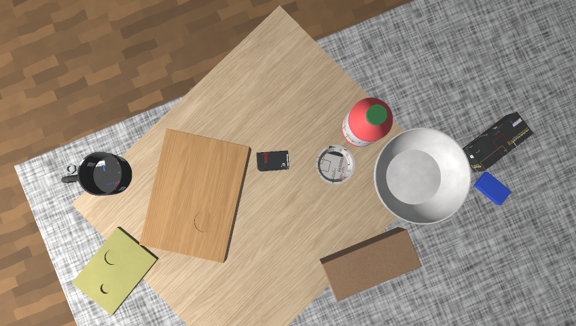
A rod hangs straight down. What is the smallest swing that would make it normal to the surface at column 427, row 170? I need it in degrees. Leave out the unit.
0

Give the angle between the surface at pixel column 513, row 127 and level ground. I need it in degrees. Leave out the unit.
0

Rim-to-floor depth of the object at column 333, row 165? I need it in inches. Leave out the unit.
1

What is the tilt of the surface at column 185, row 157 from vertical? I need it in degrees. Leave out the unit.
90

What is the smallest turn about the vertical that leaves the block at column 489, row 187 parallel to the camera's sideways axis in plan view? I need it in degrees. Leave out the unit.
40

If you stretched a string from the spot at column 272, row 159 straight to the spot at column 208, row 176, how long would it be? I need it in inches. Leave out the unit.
5

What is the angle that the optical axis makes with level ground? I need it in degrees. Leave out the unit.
87

